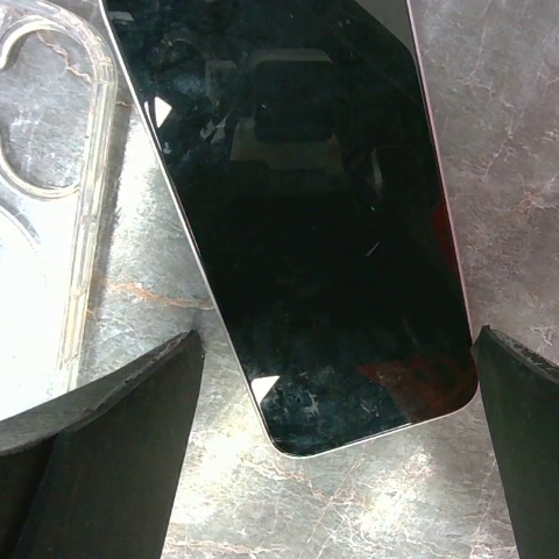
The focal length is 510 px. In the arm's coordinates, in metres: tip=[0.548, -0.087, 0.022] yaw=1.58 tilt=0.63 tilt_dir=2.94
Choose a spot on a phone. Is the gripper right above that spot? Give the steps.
Phone: at (277, 84)
Spot straight below the gripper: (337, 338)
Offset right in the image ≈ -0.015 m
Offset up in the image ≈ 0.072 m
Image right, in the arm's axes = (cos(yaw), sin(yaw)) = (cos(1.58), sin(1.58)) = (-0.009, 1.000)
Image up, in the arm's axes = (-sin(yaw), cos(yaw)) = (-1.000, -0.009)
Move = offset right × image right + offset up × image up = -0.015 × (-0.009, 1.000) + 0.072 × (-1.000, -0.009) = (-0.072, -0.016) m
Goal = tip + move = (0.548, -0.087) + (-0.072, -0.016) = (0.476, -0.103) m
Distance to move = √((-0.072)² + (-0.016)²) = 0.074 m
Lined up (within 0.02 m)? 0.074 ≥ 0.02, so no
